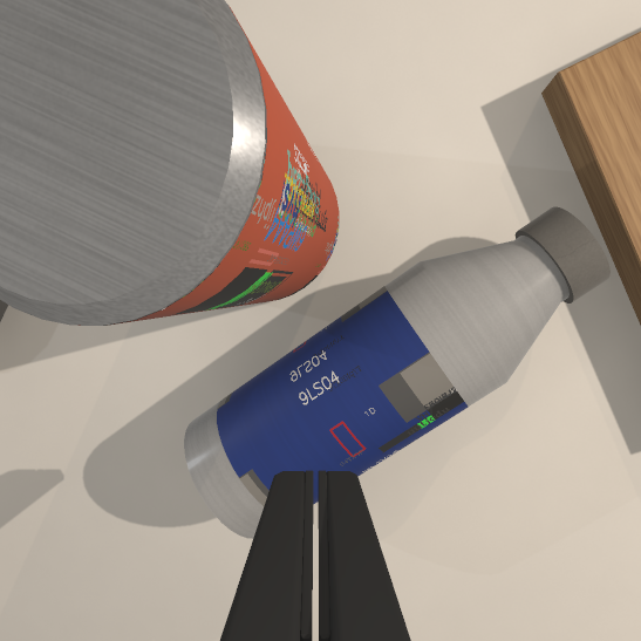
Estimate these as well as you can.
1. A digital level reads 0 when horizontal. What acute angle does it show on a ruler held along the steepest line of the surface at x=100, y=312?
about 45°
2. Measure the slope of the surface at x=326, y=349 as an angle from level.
about 50°
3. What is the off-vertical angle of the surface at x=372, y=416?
about 77°
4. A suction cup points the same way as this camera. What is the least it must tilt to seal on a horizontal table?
about 9°
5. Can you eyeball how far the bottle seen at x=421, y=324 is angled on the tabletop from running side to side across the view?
about 35°
